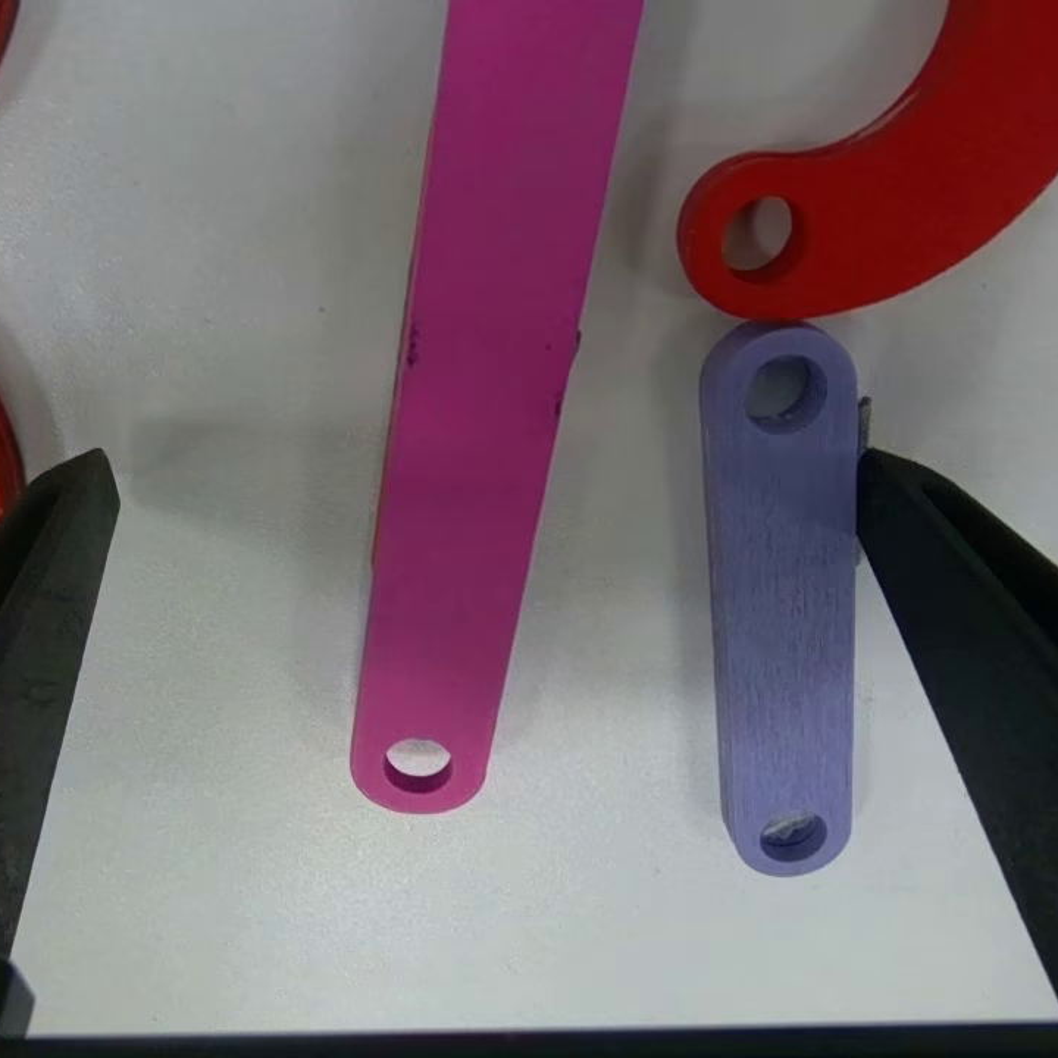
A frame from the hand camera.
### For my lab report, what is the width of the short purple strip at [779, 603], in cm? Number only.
1.9

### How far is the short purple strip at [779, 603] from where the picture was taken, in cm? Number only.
12.9

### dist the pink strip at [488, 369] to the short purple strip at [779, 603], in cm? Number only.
5.3

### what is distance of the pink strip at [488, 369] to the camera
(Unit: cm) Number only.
11.3

